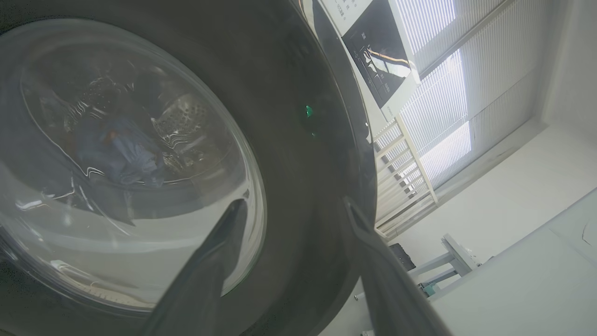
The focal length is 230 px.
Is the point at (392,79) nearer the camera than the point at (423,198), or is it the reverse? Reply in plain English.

Going with the point at (392,79).

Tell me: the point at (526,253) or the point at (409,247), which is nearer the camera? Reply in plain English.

The point at (526,253), it seems.

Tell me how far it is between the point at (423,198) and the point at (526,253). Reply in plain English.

About 5.7 feet.

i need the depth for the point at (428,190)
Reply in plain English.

Depth: 6.7 feet.

